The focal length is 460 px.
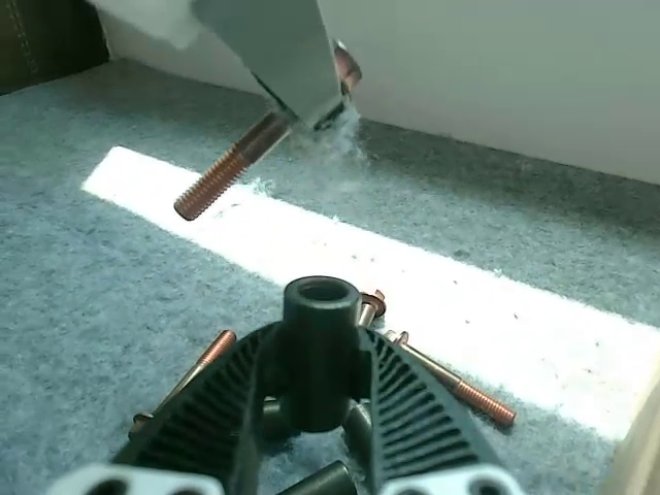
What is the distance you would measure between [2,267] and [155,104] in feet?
0.966

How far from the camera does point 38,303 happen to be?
29.3 centimetres

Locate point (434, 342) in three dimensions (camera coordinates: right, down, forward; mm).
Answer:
(53, 54, 266)

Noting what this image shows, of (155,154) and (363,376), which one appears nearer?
(363,376)

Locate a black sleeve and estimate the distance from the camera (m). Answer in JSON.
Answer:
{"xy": [322, 352], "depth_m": 0.104}

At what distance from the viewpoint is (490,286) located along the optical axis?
0.302 metres

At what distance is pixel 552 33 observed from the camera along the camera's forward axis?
381mm

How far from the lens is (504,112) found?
1.428 ft

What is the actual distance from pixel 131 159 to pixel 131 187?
0.055m

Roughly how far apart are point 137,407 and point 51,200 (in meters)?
0.237

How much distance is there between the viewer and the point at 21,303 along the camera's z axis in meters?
0.293

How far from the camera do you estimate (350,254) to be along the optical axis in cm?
33.0

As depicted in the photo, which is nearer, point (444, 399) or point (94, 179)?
point (444, 399)

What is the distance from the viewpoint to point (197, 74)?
24.26 inches

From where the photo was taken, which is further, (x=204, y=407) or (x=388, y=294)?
(x=388, y=294)

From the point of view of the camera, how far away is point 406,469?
0.076 m

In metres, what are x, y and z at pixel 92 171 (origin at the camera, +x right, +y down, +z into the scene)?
(-0.227, -0.070, 0.425)
